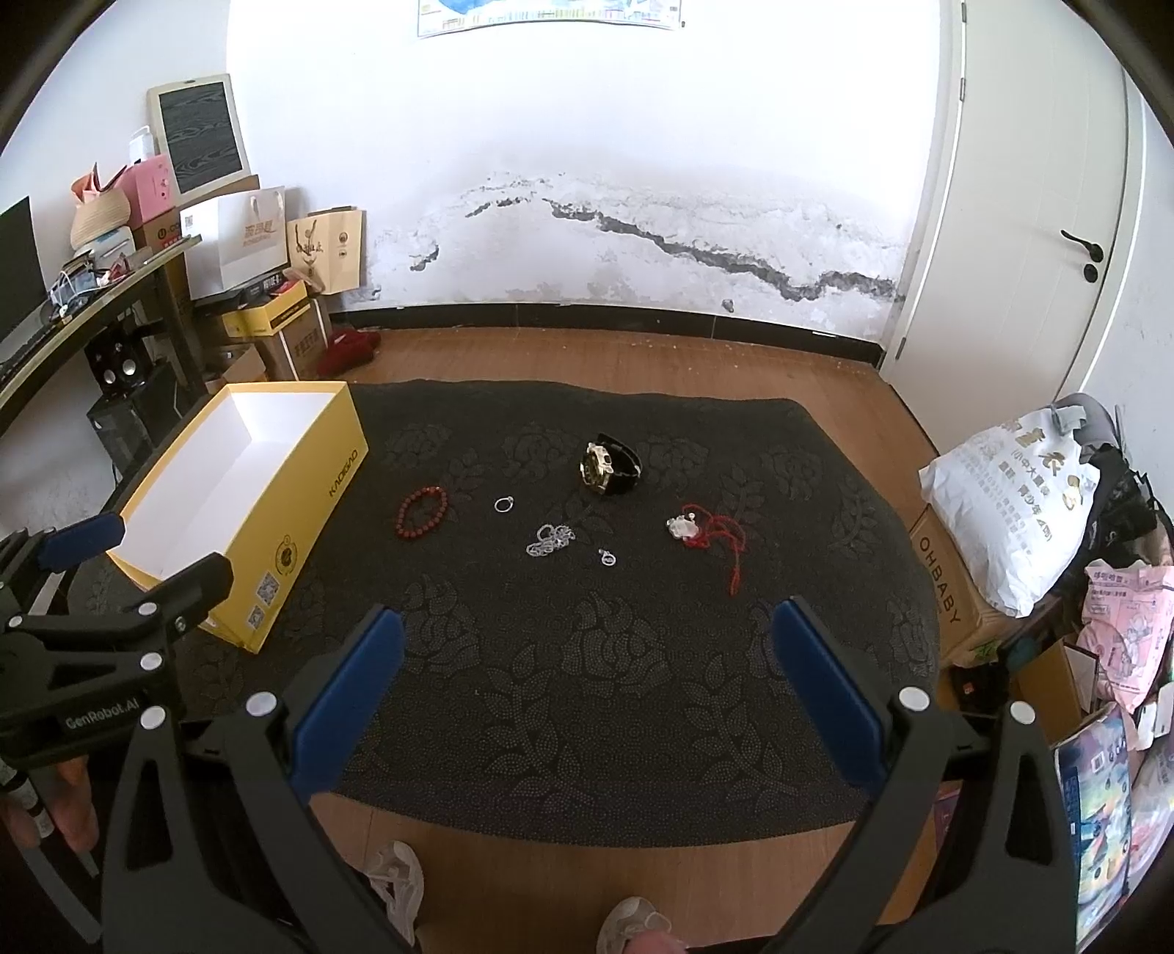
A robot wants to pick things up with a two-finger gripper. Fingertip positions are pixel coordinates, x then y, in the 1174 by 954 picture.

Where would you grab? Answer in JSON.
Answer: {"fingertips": [[574, 465], [648, 470]]}

